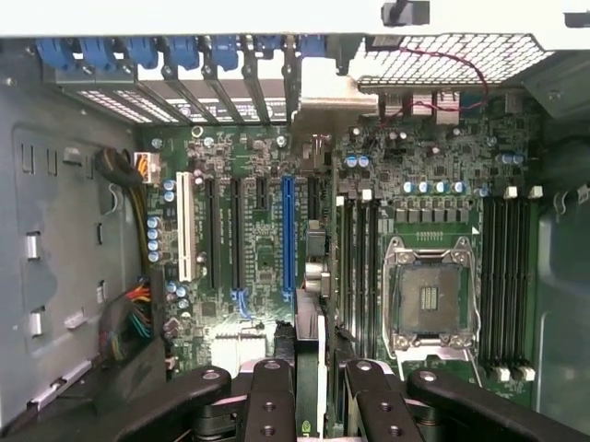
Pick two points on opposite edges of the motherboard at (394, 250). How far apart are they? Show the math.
Real span ≈ 31.6 cm
Edges: (150, 250), (536, 250)
Span in pixels = 536 - 150 = 386 px
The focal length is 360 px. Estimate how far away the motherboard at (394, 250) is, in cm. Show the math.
Distance = focal length × real span / span in pixels = 360 × 31.6 / 386 = 29.5 cm
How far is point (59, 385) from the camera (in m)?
0.19
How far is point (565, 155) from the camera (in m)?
0.27
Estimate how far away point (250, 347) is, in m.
0.30
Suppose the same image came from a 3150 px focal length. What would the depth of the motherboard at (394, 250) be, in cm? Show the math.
Distance = focal length × real span / span in pixels = 3150 × 31.6 / 386 = 257.9 cm
